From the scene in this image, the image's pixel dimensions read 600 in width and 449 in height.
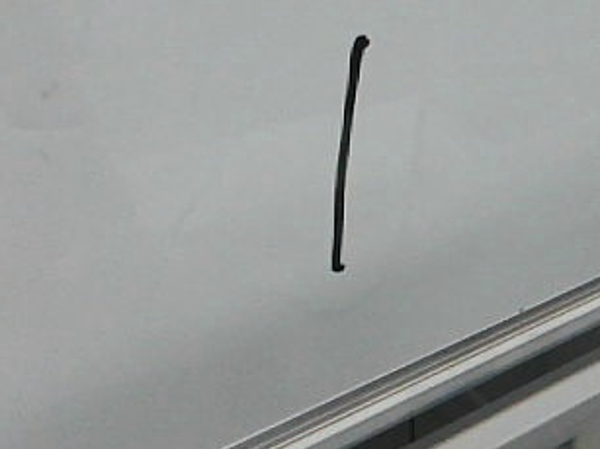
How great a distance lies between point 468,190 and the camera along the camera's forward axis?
10.36 inches

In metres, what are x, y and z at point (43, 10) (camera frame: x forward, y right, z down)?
(0.180, -0.046, -0.039)

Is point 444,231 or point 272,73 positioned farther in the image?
point 444,231

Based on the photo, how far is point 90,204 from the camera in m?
0.203

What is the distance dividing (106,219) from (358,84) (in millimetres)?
66

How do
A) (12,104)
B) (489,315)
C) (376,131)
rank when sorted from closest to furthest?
(12,104), (376,131), (489,315)

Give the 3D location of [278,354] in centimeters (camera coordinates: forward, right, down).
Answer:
(25.3, -0.6, 3.4)

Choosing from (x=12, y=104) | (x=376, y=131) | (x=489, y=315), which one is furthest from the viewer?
(x=489, y=315)

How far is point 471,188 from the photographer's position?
10.37 inches

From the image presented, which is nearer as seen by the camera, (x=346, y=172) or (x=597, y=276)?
(x=346, y=172)

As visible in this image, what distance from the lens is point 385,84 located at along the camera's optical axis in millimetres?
231

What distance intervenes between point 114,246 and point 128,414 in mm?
48

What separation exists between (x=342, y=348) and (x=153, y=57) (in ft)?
0.349

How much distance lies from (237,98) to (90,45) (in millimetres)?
35

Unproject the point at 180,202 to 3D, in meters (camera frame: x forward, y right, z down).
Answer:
(0.215, -0.026, -0.005)

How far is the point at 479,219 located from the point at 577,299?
0.238ft

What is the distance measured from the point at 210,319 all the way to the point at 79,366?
33 mm

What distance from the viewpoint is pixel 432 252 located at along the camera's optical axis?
26.8 cm

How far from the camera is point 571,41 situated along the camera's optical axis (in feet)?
0.844

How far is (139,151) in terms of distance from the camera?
0.203 metres

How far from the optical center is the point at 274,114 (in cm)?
21.7

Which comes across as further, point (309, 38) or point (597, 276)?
point (597, 276)

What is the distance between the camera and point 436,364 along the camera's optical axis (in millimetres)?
295
